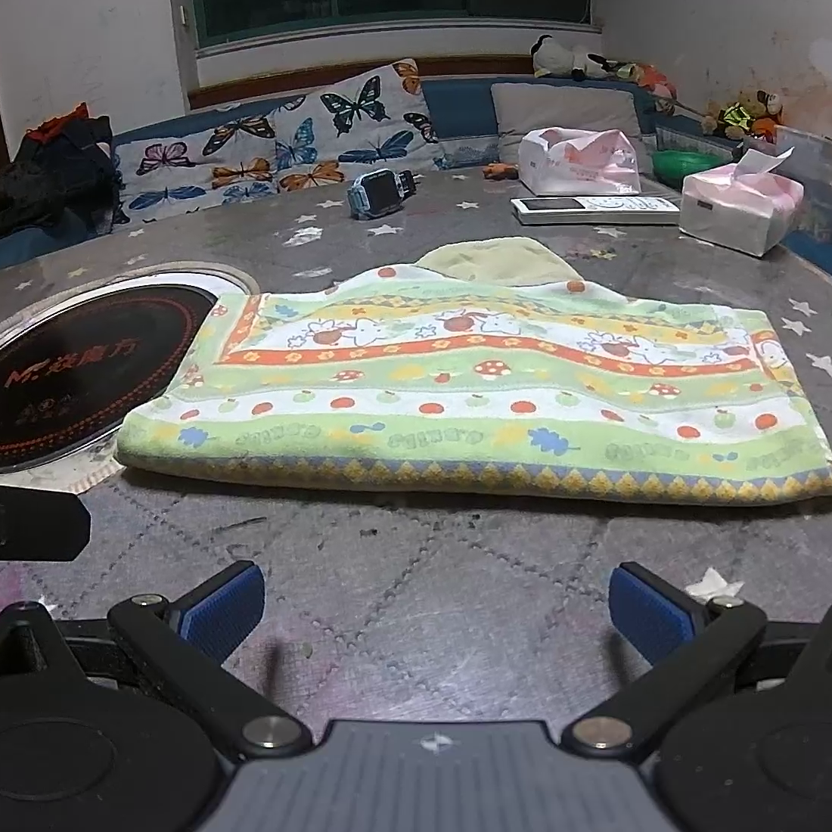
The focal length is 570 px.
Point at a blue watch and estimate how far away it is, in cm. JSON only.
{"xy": [380, 192], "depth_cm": 49.5}
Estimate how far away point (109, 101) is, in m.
1.62
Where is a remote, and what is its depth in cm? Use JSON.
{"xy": [596, 209], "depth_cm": 46.1}
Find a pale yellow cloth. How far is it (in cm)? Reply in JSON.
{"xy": [498, 260], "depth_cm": 34.8}
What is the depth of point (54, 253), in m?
0.56
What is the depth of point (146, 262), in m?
0.47
